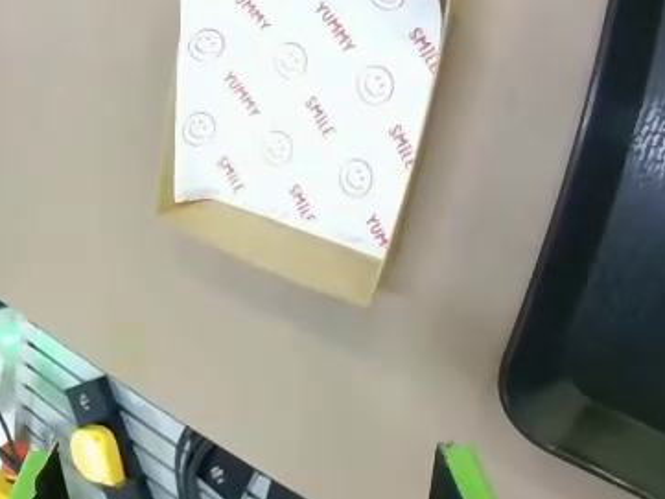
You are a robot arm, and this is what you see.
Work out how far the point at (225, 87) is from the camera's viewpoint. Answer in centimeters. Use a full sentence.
The point at (225, 87) is at a depth of 33 centimeters.
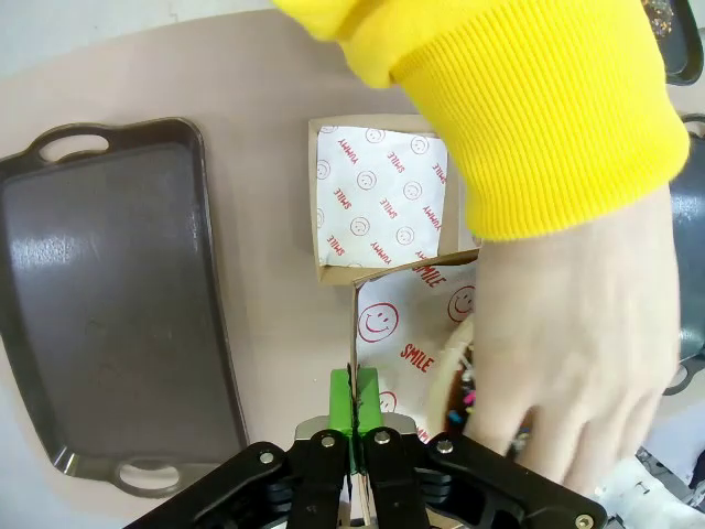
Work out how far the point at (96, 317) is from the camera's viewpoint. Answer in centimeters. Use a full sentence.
The point at (96, 317) is at a depth of 36 centimeters.
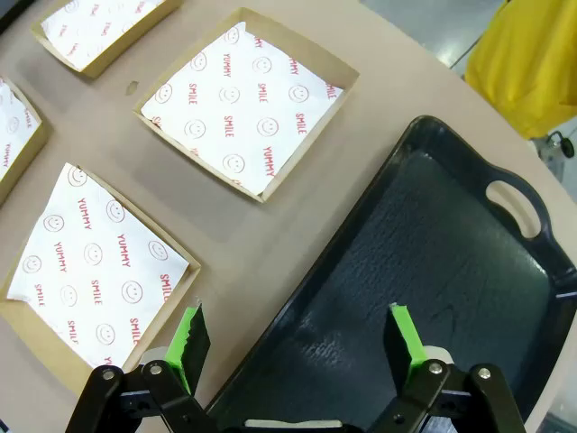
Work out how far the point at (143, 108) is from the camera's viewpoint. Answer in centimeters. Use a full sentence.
The point at (143, 108) is at a depth of 23 centimeters.
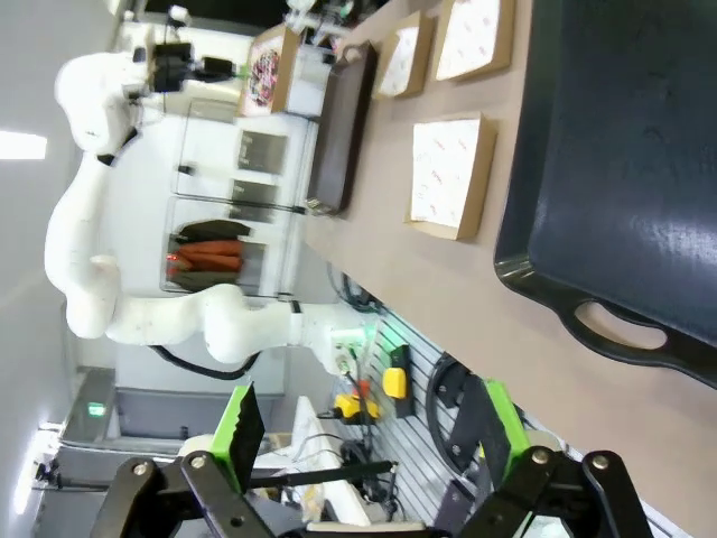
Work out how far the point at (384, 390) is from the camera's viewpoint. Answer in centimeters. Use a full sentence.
The point at (384, 390) is at a depth of 83 centimeters.
